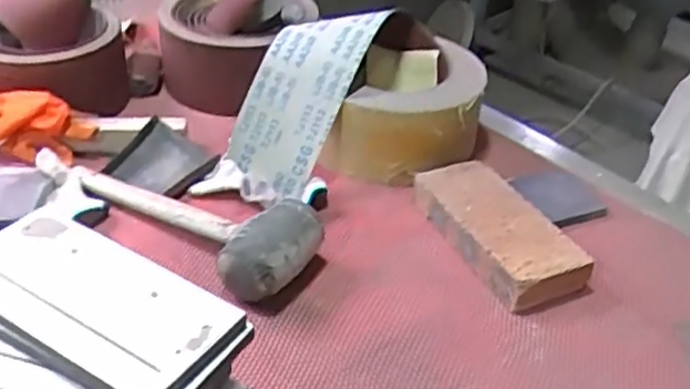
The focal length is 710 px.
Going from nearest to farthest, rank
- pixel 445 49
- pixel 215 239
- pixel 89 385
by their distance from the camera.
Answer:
pixel 89 385 < pixel 215 239 < pixel 445 49

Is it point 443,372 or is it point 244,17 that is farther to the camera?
point 244,17

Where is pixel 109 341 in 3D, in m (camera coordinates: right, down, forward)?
(-0.183, 0.114, 0.549)

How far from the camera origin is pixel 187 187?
93.5 centimetres

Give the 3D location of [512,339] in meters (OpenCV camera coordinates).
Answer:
(0.177, 0.153, 0.745)

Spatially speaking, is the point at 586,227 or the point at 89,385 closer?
the point at 89,385

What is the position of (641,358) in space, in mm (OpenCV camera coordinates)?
(309, 170, 733)

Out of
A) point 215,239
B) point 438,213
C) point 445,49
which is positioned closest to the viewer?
point 215,239

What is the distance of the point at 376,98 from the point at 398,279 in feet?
0.933

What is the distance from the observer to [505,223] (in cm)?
84.3

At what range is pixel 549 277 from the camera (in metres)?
0.769

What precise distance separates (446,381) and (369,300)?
5.42 inches

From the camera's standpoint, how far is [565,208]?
0.925 m

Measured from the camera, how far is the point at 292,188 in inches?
35.88

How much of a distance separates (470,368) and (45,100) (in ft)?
2.020

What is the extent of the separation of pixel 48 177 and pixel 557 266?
0.611 meters

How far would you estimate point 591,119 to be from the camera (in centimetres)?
269.4

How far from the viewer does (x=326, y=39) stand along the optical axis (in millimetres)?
953

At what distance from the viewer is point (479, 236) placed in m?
0.816

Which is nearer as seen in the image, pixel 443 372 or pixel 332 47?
pixel 443 372

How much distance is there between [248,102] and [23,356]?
0.445 metres

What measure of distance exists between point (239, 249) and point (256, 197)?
0.183 metres

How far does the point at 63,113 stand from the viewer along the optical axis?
916mm
